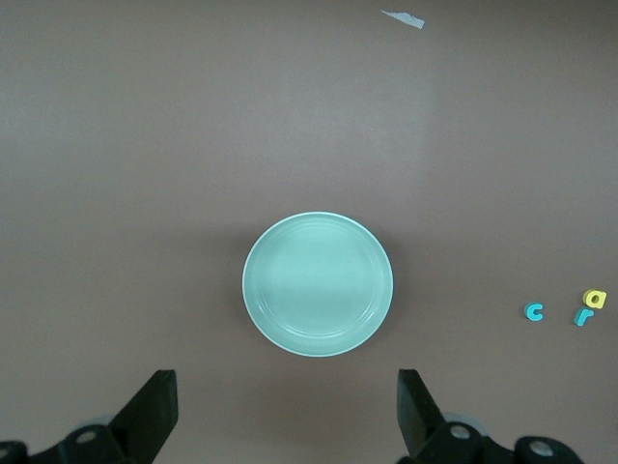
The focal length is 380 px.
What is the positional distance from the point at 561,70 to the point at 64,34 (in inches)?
24.77

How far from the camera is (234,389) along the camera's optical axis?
543 mm

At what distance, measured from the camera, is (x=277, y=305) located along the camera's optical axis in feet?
1.689

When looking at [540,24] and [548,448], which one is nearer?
[548,448]

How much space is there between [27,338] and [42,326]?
32mm

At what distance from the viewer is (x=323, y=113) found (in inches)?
18.89

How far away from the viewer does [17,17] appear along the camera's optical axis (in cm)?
47.0

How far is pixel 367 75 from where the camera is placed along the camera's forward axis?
1.547 ft

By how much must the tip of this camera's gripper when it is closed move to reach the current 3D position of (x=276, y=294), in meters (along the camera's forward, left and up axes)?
(0.349, 0.038, -0.017)

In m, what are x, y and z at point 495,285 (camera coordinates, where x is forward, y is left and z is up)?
(0.511, -0.252, -0.068)

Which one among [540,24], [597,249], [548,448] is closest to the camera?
[548,448]

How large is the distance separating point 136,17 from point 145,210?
242 millimetres

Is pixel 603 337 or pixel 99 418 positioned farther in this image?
pixel 99 418

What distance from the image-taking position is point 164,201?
50.3 cm

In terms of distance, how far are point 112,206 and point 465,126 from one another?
48.0cm

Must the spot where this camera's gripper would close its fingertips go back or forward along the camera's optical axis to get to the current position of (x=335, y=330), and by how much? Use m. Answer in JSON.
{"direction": "forward", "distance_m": 0.353}

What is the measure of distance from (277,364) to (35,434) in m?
0.387

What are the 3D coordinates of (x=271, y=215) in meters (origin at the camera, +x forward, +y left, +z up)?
(0.502, 0.054, 0.028)

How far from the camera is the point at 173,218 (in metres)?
0.506

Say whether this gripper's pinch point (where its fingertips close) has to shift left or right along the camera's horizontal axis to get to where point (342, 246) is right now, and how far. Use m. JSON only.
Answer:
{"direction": "right", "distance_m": 0.051}

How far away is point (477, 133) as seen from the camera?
0.480 m

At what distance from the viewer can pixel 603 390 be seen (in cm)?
53.1

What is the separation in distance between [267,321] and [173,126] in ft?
0.942

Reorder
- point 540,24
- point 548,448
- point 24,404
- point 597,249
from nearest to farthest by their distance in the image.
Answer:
point 548,448, point 540,24, point 597,249, point 24,404

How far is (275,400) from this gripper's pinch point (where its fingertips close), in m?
0.422

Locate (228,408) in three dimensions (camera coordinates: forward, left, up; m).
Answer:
(0.549, 0.123, -0.254)

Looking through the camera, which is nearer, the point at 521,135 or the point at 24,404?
the point at 521,135
